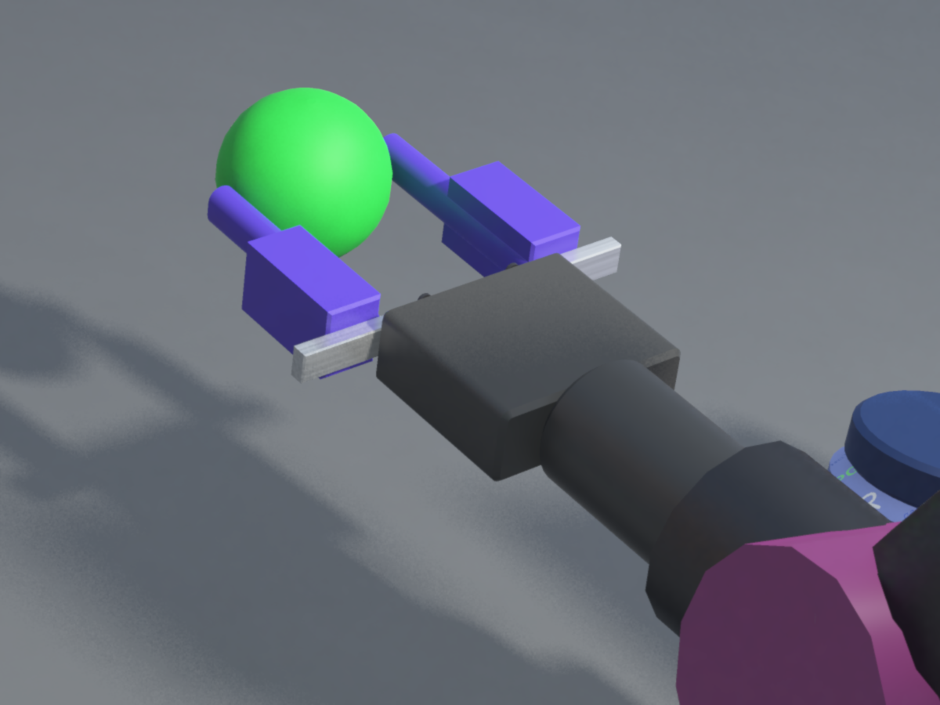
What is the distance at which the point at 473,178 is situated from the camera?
113.8cm

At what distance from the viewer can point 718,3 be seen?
1900mm

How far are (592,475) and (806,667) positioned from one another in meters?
0.114

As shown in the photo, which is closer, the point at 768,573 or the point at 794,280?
the point at 768,573

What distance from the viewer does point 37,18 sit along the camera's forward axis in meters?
1.644

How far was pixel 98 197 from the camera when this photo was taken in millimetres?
1449

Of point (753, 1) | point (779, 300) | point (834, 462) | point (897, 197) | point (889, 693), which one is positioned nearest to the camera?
point (889, 693)

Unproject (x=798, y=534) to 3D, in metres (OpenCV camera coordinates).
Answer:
(0.090, 0.050, 0.979)

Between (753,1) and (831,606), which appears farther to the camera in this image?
(753,1)

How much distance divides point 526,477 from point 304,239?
0.209m

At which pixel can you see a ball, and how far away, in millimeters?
[309,165], 1123 millimeters

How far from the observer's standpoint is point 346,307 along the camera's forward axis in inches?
42.23

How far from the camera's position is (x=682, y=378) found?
139.7cm

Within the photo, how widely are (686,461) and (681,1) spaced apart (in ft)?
2.957

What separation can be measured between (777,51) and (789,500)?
0.876 m

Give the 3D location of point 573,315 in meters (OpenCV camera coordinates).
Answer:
(0.031, -0.011, 1.081)

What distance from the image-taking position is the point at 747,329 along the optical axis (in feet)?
4.794

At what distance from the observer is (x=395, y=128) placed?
5.261 feet
